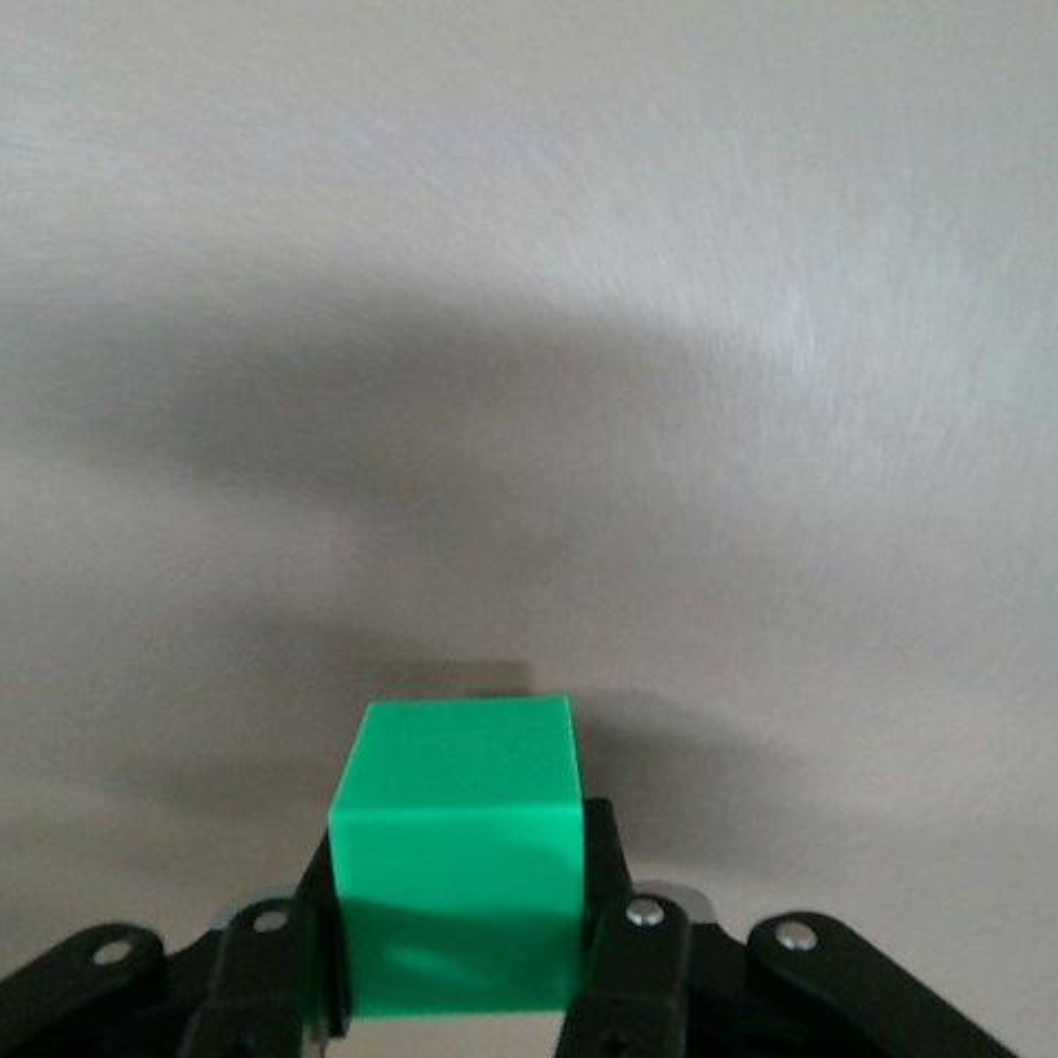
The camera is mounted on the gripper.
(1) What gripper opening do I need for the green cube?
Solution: 0.036 meters
